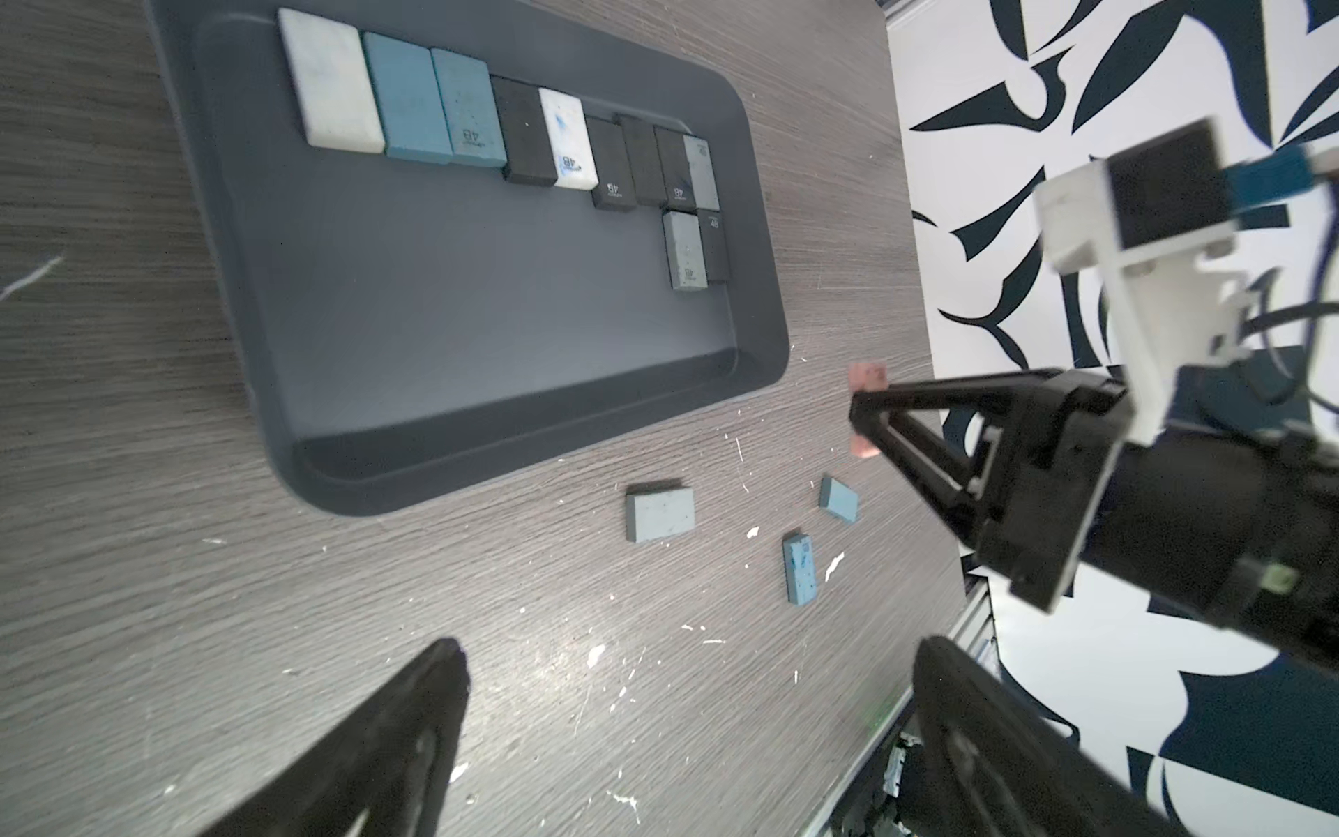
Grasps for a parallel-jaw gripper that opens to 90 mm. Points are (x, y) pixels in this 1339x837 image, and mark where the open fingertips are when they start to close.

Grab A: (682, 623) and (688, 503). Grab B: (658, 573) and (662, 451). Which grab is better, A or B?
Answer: B

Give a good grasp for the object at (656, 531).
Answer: [[654, 469], [659, 554]]

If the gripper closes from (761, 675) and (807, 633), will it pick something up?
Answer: No

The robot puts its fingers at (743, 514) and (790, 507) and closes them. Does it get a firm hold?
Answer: No

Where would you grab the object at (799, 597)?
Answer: [[783, 522], [806, 614]]

